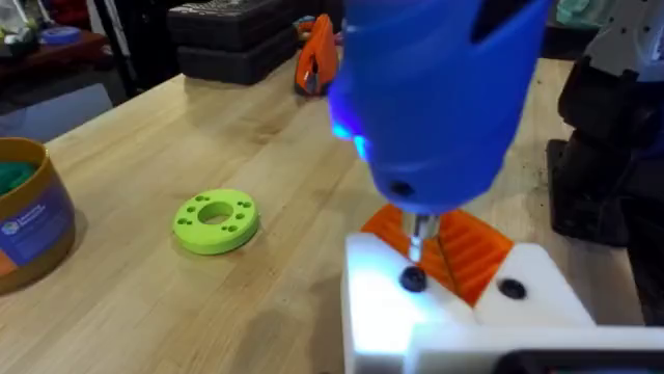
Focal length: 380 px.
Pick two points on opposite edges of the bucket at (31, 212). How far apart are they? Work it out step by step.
True size ≈ 13.4 cm
Opposite edges: (38, 142), (38, 278)
Size in the image = 278 − 142 = 136 px
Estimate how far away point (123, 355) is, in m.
0.301
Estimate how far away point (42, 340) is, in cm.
31.3
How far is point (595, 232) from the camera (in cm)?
38.9
